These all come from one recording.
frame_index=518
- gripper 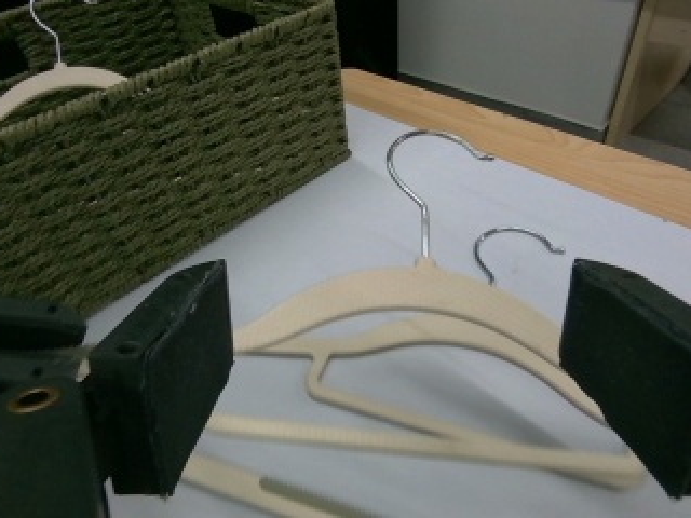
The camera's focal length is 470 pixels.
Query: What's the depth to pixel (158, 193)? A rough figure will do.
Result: About 291 millimeters.
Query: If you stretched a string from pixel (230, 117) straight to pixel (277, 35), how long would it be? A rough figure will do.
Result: About 59 millimeters.
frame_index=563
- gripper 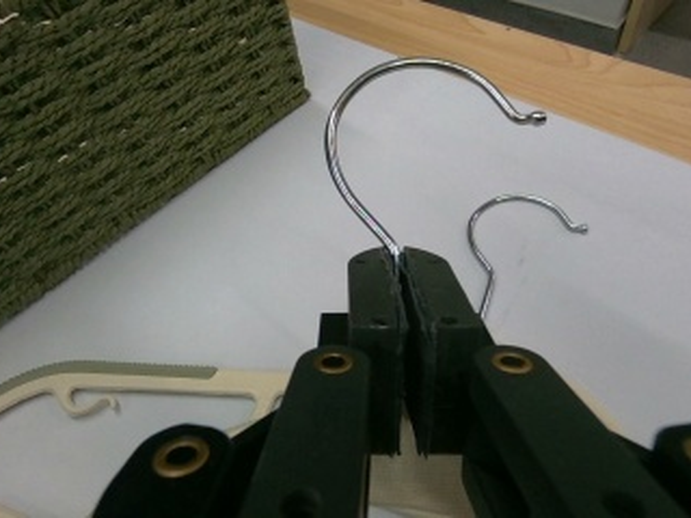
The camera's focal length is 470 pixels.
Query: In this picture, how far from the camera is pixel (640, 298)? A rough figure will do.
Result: Roughly 189 millimeters from the viewpoint.
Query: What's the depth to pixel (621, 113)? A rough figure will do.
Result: About 279 millimeters from the camera.
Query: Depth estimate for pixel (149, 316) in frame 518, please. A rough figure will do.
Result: It's 77 millimeters away.
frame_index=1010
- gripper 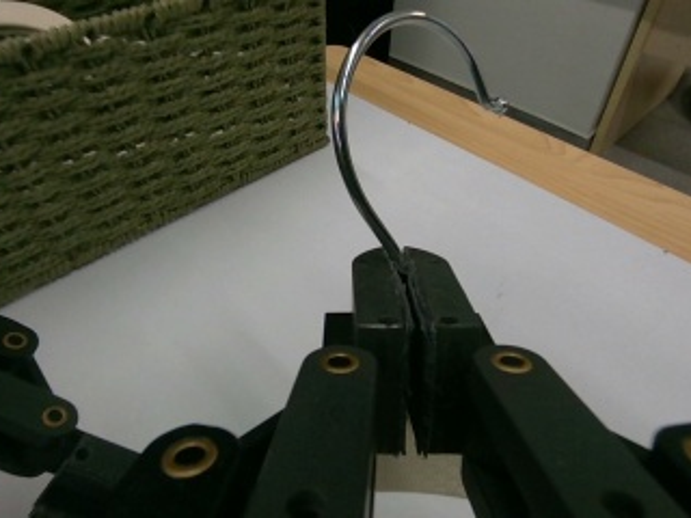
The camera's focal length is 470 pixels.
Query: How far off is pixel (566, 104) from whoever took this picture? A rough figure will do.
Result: 1300 millimeters.
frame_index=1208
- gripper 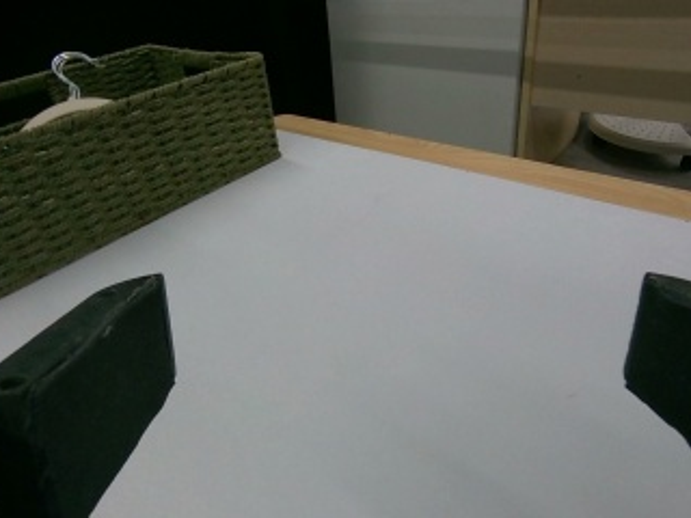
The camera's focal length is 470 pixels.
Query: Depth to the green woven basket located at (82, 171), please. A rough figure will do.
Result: 418 millimeters.
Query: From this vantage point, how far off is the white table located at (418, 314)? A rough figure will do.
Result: Estimated at 324 millimeters.
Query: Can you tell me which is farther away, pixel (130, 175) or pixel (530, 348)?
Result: Pixel (130, 175), it's more distant.
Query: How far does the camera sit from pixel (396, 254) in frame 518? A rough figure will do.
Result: 301 millimeters or so.
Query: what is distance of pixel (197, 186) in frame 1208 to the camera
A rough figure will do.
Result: I'd estimate 507 millimeters.
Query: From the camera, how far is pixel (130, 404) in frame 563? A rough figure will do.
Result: The depth is 200 millimeters.
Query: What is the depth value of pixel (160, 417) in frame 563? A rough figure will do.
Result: Maybe 194 millimeters.
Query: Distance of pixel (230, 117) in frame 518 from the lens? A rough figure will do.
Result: It's 298 millimeters away.
